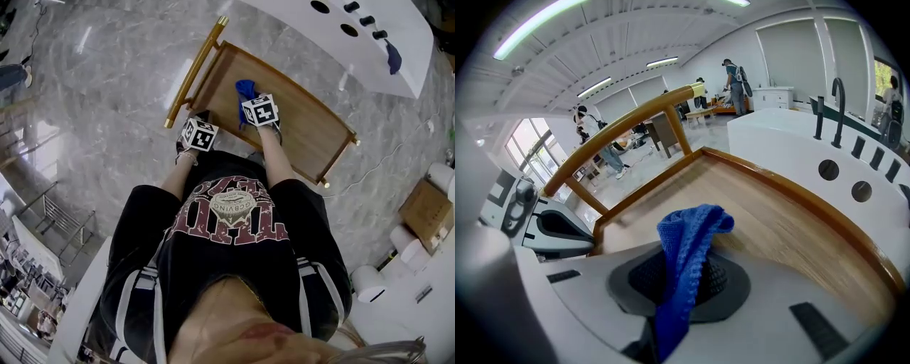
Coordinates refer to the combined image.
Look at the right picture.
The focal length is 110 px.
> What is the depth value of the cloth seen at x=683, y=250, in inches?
2.8
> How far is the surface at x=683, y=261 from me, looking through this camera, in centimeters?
6.7
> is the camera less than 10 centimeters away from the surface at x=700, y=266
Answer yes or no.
Yes.
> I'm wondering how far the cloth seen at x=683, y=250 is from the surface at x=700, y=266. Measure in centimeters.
1.7
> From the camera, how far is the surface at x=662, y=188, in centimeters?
20.4
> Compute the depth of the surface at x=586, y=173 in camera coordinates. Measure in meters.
2.716
